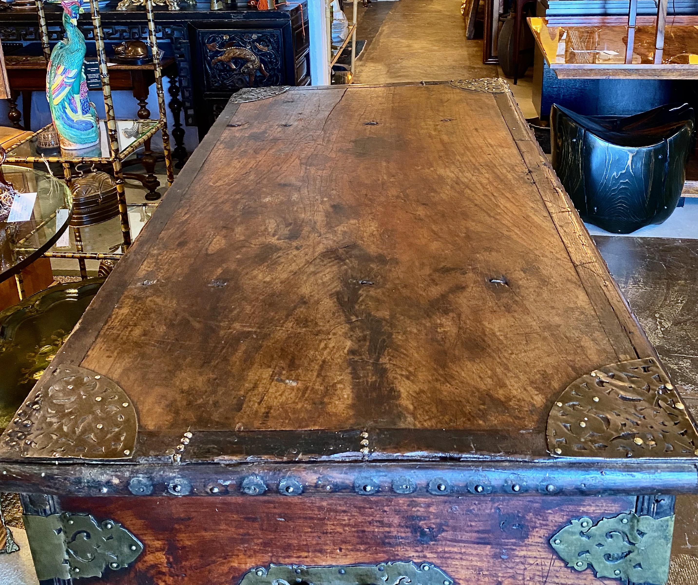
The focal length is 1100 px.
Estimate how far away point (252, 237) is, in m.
2.170
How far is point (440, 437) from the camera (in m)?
1.807
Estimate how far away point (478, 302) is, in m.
1.999
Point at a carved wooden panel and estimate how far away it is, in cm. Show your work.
Pixel: (241, 59)
Endpoints: (203, 59), (282, 59)
Span in the image = 282 - 203 = 79 px
Real span ~ 26.9 cm
Depth = focal length * real span / span in the image = 1100 * 26.9 / 79 = 374.6 cm
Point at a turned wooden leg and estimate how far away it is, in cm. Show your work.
Pixel: (147, 149)
Endpoints: (138, 75), (153, 199)
Span in the image = sqrt((153 - 138)**2 + (199 - 75)**2) = 125 px
Real span ~ 44.5 cm
Depth = focal length * real span / span in the image = 1100 * 44.5 / 125 = 391.6 cm
